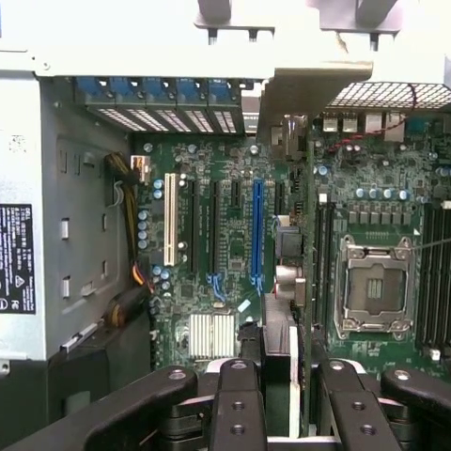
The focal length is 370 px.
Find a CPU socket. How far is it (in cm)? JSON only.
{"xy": [375, 276], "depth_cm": 35.7}
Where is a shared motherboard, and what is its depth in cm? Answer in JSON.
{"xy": [368, 215], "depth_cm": 35.3}
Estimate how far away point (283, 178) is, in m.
0.352
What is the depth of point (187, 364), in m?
0.364
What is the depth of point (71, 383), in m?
0.232
